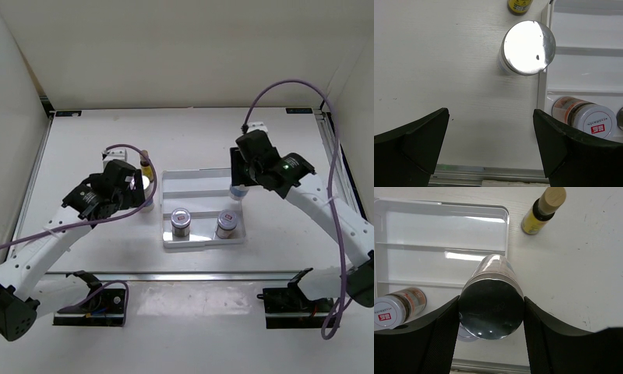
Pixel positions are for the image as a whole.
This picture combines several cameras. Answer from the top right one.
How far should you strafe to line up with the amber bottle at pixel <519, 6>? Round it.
2 inches right
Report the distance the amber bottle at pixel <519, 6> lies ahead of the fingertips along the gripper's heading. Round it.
8 inches
